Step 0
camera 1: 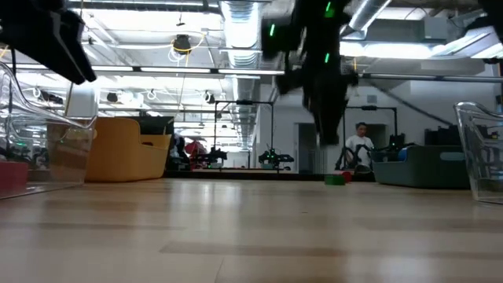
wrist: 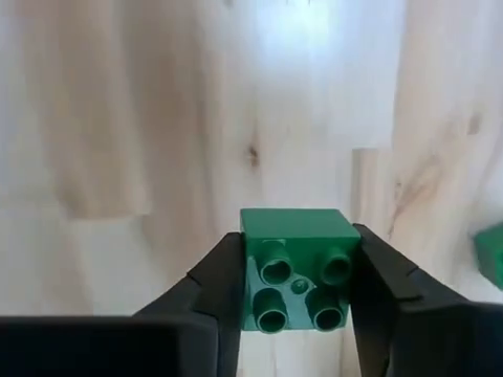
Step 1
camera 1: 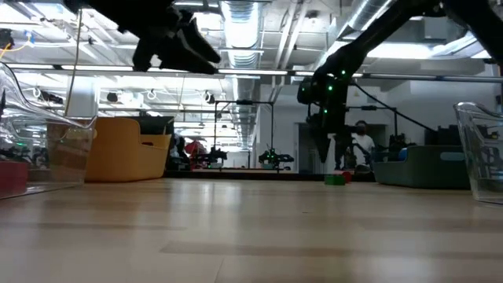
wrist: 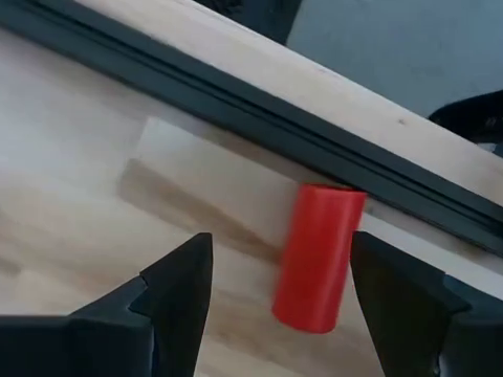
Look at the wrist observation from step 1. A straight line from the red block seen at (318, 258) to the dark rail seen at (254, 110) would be 68 millimeters long.
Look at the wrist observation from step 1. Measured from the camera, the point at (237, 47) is 155 millimeters away.
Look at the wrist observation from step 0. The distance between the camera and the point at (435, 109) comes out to 171 millimeters.
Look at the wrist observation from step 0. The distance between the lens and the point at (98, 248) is 186 millimeters.
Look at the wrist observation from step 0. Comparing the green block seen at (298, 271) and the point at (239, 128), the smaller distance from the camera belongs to the green block seen at (298, 271).
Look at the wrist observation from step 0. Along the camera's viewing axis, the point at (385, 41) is 157 millimeters out.
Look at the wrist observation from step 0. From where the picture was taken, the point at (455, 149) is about 180 millimeters away.
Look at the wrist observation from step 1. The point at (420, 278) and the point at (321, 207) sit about 70 millimeters from each other.
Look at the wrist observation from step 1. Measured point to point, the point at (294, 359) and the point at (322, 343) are 16 millimeters apart.
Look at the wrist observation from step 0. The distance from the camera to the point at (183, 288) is 70 millimeters.
